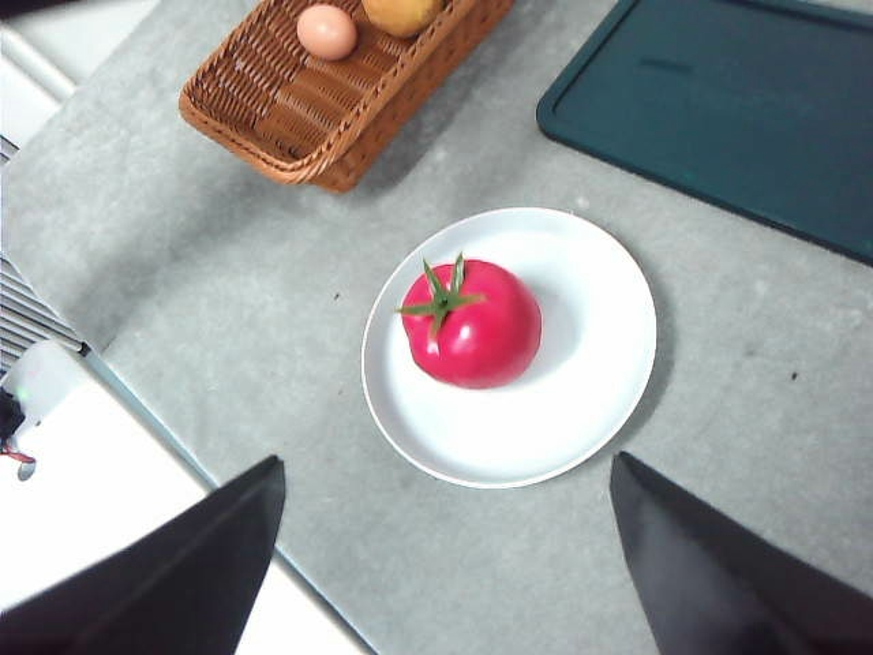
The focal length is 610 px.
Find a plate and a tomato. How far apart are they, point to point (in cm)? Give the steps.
Plate: at (520, 433), depth ≈ 36.5 cm
Tomato: at (471, 317), depth ≈ 33.6 cm
Gap in the image plane ≈ 7.5 cm
Depth gap = 36.5 - 33.6 = 2.9 cm
Distance = sqrt(gap in the image plane^2 + depth gap^2) = sqrt(7.5^2 + 2.9^2) = 8.0 cm
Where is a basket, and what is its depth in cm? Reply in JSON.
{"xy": [307, 119], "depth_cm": 54.6}
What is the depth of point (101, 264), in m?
0.566
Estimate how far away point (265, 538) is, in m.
0.111
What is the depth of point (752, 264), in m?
0.363
